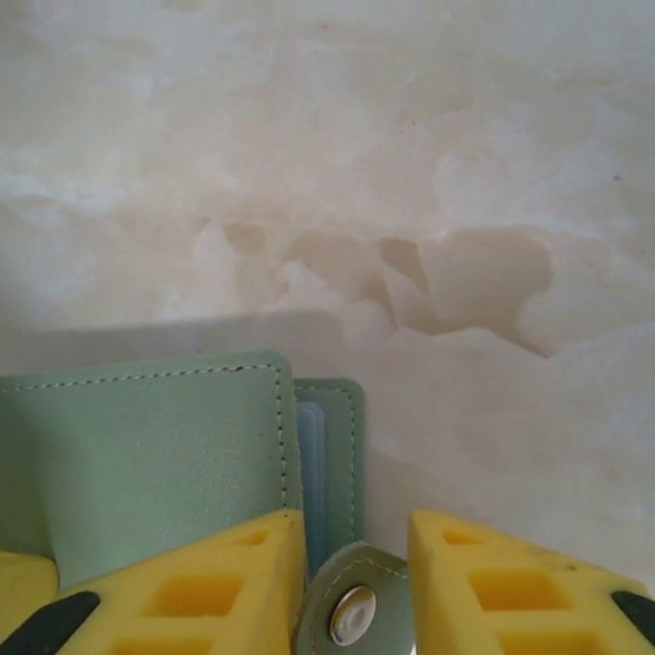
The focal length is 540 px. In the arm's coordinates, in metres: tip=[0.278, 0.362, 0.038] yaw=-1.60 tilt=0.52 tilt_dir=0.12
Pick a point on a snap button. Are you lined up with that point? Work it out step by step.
Snap button: pixel (351, 620)
Spot straight below the gripper: (357, 536)
Offset right in the image: about -0.001 m
Offset up in the image: about -0.013 m
Image right, in the arm's axes = (cos(yaw), sin(yaw)) = (cos(-1.60), sin(-1.60)) = (-0.029, -1.000)
Image up, in the arm's axes = (-sin(yaw), cos(yaw)) = (1.000, -0.029)
Move = offset right * image right + offset up * image up = -0.001 * (-0.029, -1.000) + (-0.013) * (1.000, -0.029) = (-0.013, 0.001) m
Target = tip + move = (0.278, 0.362) + (-0.013, 0.001) = (0.265, 0.363) m
Distance to move = sqrt((-0.013)^2 + 0.001^2) = 0.013 m
Lined up (within 0.02 m)? 0.013 < 0.02, so yes
